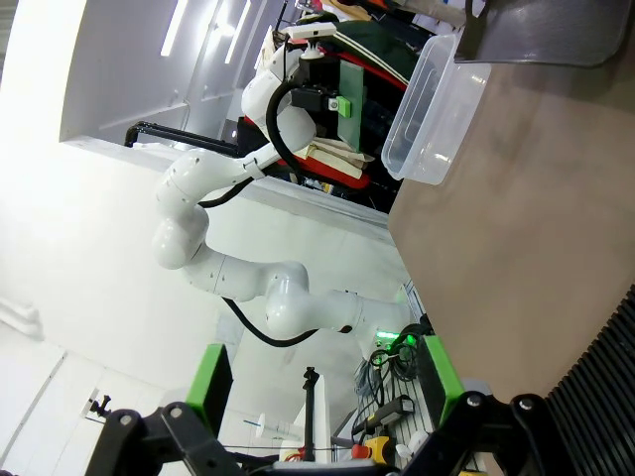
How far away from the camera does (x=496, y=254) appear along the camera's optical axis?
18.85 inches

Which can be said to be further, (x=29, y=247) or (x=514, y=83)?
(x=29, y=247)

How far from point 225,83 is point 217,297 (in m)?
3.958

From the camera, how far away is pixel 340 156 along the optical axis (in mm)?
1910

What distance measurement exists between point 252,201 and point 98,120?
1340 millimetres

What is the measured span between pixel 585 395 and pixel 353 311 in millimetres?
704

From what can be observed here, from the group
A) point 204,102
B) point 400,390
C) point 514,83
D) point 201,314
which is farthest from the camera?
point 204,102

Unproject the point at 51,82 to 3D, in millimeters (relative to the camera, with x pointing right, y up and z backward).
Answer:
(-1560, 949, -1505)

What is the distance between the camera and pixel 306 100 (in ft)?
1.687

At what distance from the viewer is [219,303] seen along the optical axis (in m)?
2.132

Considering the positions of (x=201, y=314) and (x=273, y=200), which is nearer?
(x=273, y=200)

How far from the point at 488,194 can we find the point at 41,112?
2324mm

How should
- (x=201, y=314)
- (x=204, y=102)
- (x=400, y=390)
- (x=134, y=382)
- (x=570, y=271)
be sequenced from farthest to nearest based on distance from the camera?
(x=204, y=102), (x=134, y=382), (x=201, y=314), (x=400, y=390), (x=570, y=271)

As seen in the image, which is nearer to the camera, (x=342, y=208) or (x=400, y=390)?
(x=400, y=390)

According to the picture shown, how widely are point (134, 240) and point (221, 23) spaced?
309.2 cm

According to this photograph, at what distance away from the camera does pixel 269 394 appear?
237.3 cm

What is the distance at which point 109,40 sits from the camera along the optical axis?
1742 mm

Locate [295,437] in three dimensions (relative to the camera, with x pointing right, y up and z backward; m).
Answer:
(-0.091, -0.732, -1.227)

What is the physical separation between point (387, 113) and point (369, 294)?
1036 millimetres

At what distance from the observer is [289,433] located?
4.271 feet

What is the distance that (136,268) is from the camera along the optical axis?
2.039 meters

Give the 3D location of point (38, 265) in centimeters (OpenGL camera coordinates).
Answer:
(-203.4, -14.3, -202.4)

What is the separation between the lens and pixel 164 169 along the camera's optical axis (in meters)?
1.839
